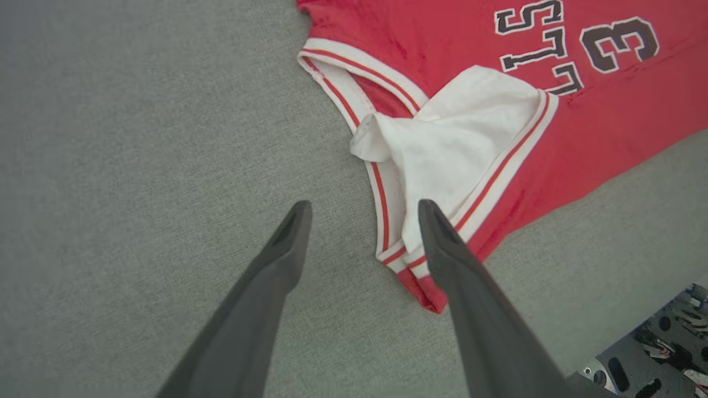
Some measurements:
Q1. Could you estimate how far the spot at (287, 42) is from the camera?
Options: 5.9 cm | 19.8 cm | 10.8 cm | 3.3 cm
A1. 19.8 cm

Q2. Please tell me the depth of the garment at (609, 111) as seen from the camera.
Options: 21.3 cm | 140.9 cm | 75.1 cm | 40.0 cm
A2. 21.3 cm

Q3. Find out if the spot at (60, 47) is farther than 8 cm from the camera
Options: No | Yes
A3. Yes

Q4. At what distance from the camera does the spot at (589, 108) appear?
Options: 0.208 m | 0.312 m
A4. 0.208 m

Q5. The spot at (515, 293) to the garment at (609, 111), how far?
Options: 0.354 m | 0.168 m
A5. 0.168 m

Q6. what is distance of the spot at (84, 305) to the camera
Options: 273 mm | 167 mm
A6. 167 mm

